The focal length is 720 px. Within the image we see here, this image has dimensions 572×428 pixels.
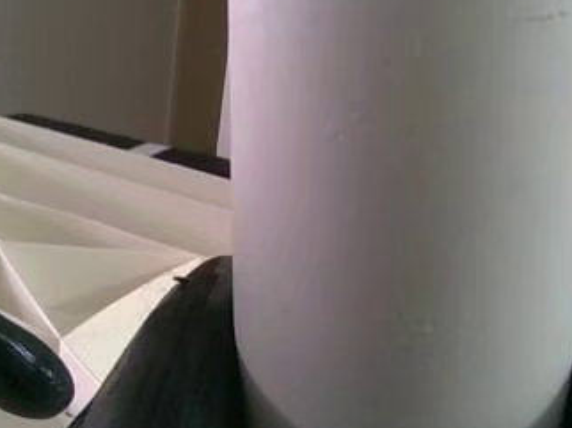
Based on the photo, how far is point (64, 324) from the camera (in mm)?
299

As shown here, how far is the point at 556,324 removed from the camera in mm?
61

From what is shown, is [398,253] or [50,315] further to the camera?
[50,315]

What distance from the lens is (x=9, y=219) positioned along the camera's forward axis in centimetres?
39.5

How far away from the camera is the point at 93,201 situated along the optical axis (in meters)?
0.421

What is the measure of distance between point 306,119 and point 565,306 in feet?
0.092

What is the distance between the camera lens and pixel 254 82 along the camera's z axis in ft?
0.200

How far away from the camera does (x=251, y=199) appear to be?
6.4 centimetres

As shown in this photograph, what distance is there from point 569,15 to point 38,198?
402 millimetres

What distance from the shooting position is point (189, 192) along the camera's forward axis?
1.438ft

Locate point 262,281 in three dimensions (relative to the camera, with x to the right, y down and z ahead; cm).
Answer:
(-0.2, 0.6, 6.4)

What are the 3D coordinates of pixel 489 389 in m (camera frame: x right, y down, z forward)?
(0.017, 0.015, 0.060)

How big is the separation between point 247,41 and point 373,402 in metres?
0.032

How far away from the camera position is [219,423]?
0.063 metres

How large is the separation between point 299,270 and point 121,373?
0.020 m

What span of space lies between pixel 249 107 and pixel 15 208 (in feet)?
1.217

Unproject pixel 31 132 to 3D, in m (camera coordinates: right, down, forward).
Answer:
(-0.173, -0.056, 0.492)

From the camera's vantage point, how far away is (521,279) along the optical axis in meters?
0.058

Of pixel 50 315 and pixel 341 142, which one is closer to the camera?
pixel 341 142
